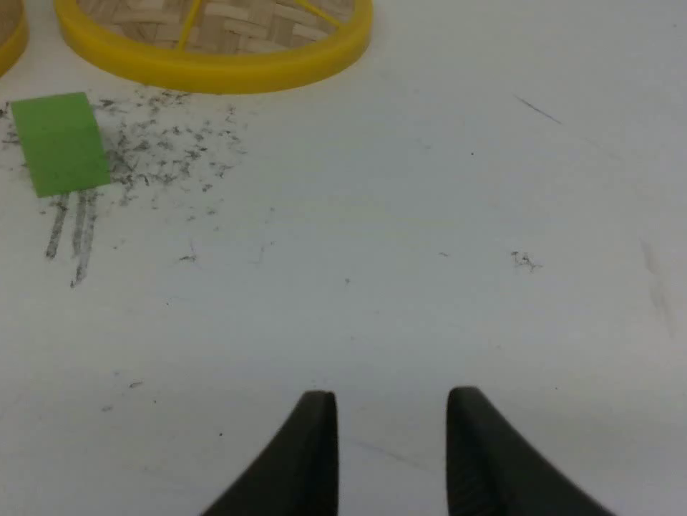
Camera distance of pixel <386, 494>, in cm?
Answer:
It's roughly 22 centimeters from the lens.
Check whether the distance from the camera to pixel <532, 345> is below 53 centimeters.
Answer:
Yes.
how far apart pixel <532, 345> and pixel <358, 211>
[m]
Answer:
They're about 0.11 meters apart.
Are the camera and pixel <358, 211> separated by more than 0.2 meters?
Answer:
Yes.
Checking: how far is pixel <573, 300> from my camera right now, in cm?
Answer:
Approximately 30 centimeters.
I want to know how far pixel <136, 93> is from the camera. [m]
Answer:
About 0.39 meters from the camera.
